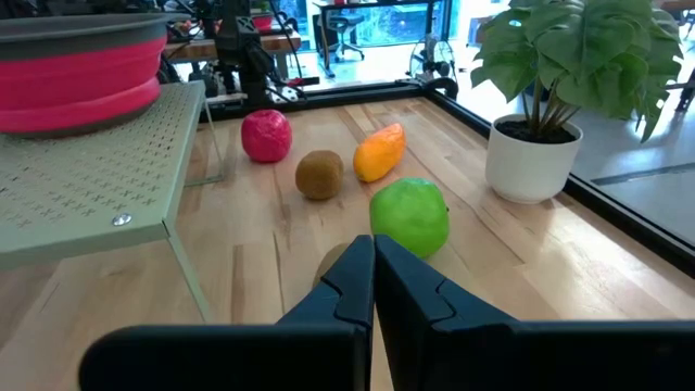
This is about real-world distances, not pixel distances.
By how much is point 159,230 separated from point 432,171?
0.386m

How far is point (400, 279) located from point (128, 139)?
0.951ft

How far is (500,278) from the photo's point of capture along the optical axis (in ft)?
1.055

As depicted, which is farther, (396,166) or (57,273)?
(396,166)

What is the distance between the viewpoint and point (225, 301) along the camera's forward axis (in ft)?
1.028

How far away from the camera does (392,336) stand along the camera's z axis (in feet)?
0.279

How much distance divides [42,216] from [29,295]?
0.648 ft

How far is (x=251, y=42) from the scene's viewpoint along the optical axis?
2.159 ft

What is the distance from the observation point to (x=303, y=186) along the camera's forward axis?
428 mm

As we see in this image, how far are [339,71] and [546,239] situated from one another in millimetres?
4046

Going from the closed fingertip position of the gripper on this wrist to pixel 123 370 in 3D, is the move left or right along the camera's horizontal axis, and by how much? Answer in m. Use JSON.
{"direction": "left", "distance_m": 0.032}

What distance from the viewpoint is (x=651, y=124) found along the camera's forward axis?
0.303 metres

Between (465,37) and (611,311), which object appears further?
(465,37)

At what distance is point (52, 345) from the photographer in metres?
0.280

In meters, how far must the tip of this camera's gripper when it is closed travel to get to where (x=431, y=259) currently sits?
0.254

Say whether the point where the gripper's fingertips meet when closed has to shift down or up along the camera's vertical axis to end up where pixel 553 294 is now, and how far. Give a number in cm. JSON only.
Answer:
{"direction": "down", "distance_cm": 6.9}

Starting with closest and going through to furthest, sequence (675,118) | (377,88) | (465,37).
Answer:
(377,88)
(675,118)
(465,37)

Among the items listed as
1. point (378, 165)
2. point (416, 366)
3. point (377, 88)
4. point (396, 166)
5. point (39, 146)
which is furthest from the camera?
point (377, 88)

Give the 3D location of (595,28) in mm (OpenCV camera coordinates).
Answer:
(201, -132, 280)

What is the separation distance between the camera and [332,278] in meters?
0.076

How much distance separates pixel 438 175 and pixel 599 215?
191 mm

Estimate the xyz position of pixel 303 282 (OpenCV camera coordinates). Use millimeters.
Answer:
(-38, 83, 328)

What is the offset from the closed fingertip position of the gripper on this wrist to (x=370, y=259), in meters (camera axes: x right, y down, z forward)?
(-0.004, -0.002, -0.023)

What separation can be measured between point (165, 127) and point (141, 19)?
140mm

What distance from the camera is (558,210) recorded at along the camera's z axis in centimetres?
40.6

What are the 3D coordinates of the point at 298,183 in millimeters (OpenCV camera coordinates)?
(-57, -13, 434)

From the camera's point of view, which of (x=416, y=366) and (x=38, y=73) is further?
(x=38, y=73)
